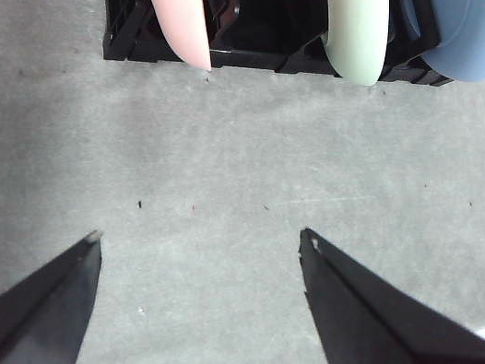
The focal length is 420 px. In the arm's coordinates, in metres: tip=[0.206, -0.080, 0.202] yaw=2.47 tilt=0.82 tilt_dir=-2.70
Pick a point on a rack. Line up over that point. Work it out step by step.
Rack: pixel (259, 14)
Where the gripper would land: (87, 275)
Offset right in the picture ≈ 0.130 m
Offset up in the picture ≈ 0.231 m
Picture right, in the arm's axes = (cos(yaw), sin(yaw)) = (cos(2.47), sin(2.47)) = (-0.783, 0.622)
Picture up, in the arm's axes = (-sin(yaw), cos(yaw)) = (-0.622, -0.783)
Move = offset right × picture right + offset up × picture up = 0.130 × (-0.783, 0.622) + 0.231 × (-0.622, -0.783) = (-0.245, -0.100) m
New position = tip + move = (0.206, -0.080) + (-0.245, -0.100) = (-0.039, -0.180) m
Distance to move = √((-0.245)² + (-0.100)²) = 0.265 m
Lined up before the move (within 0.02 m)? 0.265 ≥ 0.02, so no
